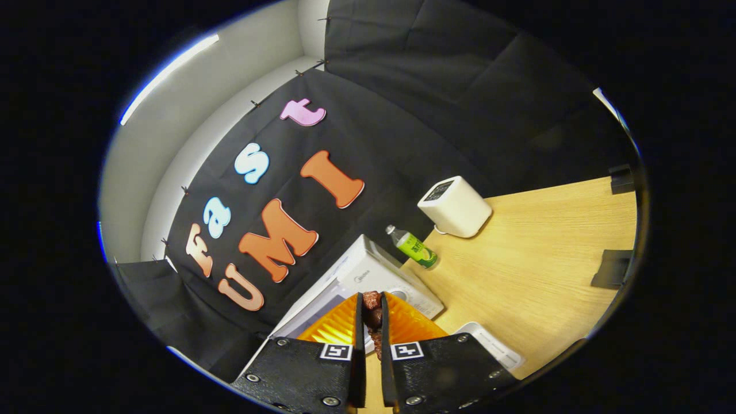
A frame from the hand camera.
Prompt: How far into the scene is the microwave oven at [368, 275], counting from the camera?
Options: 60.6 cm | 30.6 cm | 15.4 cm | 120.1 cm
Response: 30.6 cm

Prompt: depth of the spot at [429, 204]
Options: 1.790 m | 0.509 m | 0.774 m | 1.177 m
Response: 0.509 m

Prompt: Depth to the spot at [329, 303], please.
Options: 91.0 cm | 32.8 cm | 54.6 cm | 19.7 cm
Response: 32.8 cm

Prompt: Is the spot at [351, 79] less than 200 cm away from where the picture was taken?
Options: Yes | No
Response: Yes

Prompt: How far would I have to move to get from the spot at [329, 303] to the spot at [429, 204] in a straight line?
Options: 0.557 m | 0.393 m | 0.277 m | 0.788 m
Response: 0.393 m

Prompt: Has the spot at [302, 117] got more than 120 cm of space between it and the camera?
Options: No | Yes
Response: No

